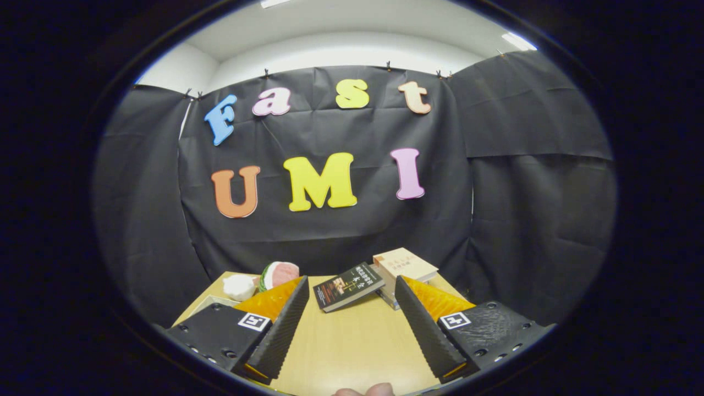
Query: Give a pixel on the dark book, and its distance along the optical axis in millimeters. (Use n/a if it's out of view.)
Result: (347, 286), 588 mm
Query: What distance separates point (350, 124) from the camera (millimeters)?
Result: 859 mm
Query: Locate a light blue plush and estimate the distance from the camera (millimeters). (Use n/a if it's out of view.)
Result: n/a
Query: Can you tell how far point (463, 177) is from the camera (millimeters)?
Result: 937 mm
